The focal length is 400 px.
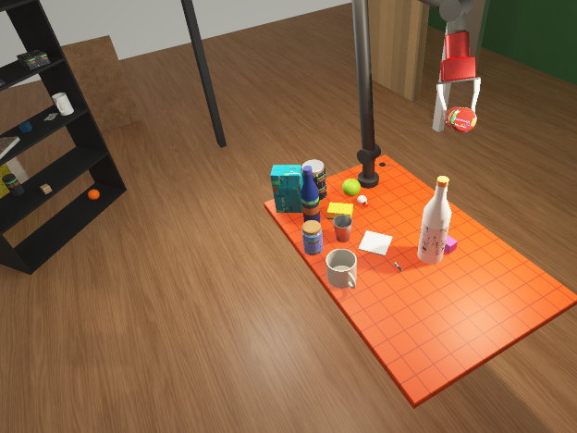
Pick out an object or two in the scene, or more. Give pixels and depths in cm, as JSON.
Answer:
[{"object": "bottle", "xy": [435, 225], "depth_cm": 114.2}, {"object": "box", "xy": [287, 188], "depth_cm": 142.4}, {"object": "mug", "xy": [341, 263], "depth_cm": 127.3}]

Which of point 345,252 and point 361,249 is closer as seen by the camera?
point 345,252

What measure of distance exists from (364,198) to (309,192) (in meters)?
0.249

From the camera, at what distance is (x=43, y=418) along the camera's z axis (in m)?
1.715

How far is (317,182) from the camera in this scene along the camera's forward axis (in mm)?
1466

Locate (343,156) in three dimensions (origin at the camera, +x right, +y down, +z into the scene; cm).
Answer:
(40.2, -43.3, 290.7)

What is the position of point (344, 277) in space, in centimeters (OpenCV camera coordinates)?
(16.5, 17.7, 118.4)

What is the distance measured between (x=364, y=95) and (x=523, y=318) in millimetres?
816

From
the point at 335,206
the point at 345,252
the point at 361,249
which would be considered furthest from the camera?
the point at 335,206

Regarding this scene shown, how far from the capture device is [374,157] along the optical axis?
147.2 cm

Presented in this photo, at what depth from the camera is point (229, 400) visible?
1682mm

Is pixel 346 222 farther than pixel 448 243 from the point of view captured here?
Yes

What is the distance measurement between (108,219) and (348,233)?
1901 millimetres

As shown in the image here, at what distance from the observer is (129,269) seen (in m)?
2.297

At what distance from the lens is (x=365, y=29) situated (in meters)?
1.207

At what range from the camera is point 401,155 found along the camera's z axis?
2.839 meters

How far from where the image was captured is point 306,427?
1568mm

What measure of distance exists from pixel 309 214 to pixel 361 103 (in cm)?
41.7
